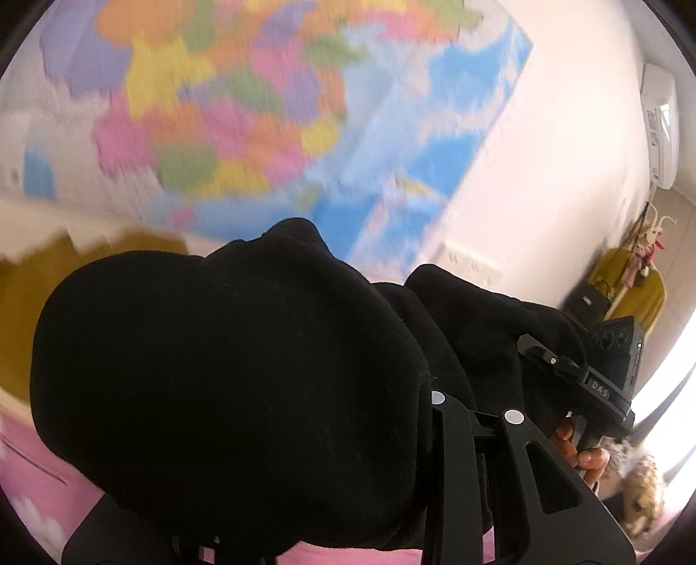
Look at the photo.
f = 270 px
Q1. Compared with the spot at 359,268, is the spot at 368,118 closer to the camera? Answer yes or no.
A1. Yes.

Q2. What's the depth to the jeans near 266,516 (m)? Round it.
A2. Jeans not found.

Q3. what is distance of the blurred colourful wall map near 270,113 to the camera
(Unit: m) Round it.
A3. 0.29

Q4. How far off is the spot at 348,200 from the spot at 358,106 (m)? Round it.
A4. 0.15

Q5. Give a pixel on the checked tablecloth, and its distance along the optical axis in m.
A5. No checked tablecloth in view.

